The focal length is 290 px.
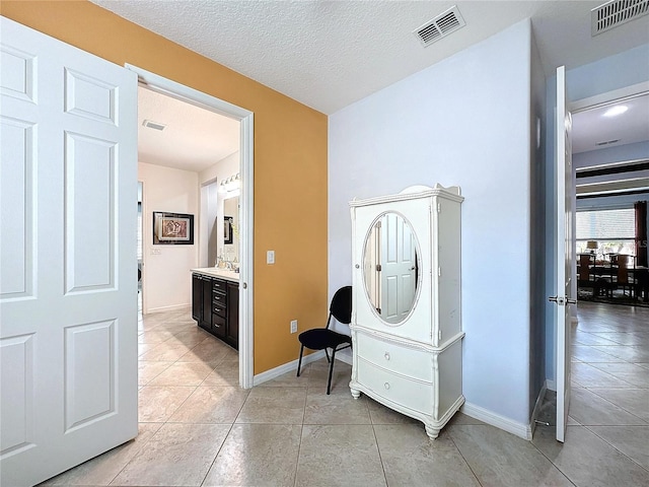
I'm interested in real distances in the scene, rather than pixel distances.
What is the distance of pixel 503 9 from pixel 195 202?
526 cm

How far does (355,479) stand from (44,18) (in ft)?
9.48

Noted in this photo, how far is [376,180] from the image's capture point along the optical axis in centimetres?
266

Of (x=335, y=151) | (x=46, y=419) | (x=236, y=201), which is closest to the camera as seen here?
(x=46, y=419)

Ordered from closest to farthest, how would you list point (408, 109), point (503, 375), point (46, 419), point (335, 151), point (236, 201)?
point (46, 419), point (503, 375), point (408, 109), point (335, 151), point (236, 201)

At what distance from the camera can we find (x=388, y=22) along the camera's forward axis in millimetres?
1817

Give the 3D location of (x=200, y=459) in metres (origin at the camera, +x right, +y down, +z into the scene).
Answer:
(-0.70, 1.21, 1.60)

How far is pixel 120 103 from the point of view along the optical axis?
1.64 meters

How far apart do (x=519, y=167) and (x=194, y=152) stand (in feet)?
13.8

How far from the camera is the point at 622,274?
19.7 ft

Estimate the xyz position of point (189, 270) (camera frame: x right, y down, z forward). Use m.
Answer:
(-2.57, 0.51, 5.42)

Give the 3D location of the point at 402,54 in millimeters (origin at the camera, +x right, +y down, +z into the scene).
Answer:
(575, -1401, 2117)

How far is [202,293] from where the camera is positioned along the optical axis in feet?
12.7

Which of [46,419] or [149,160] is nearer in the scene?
[46,419]

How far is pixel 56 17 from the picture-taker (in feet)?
5.04

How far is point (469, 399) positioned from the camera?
203 cm

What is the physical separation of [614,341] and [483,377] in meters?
2.88

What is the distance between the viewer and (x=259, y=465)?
5.14 ft

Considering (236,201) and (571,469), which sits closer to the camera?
(571,469)

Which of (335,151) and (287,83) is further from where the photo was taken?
(335,151)

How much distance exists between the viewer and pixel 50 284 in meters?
1.42

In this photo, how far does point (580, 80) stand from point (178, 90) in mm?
3061

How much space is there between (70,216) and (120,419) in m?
1.18
